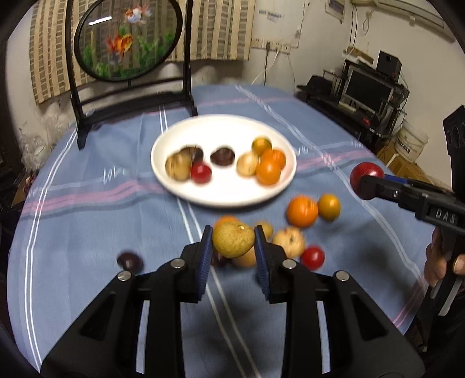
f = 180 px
Question: Suppose the gripper picks items starting from the bottom of the frame and working up. Which of the red apple or the yellow-green fruit near (232, 239) does it pick second?
Answer: the red apple

Question: With y measured upward from the image's bottom edge, is the y of the yellow-green fruit near (232, 239) greater than the y of the cherry tomato near (200, 172)?
Answer: no

Question: In a mirror-image copy of this photo, is the red apple to the right or left of the yellow-green fruit near (232, 239)?
Answer: left

Question: If you widened the canvas to add room next to the red tomato near (312, 257) on the side away from the yellow-green fruit near (232, 239), which edge would you extend, right or left?
Answer: right

Question: A robot computes the horizontal offset from the brownish fruit near (177, 167) to the red tomato near (312, 257) in image pixels, with x increasing rightward. Is that offset negative or positive?
Answer: positive

Question: Which way, left or right in the camera's view, would the pale speckled fruit near (289, 238) move if kicked on the side turned away from the dark plum?
Answer: left

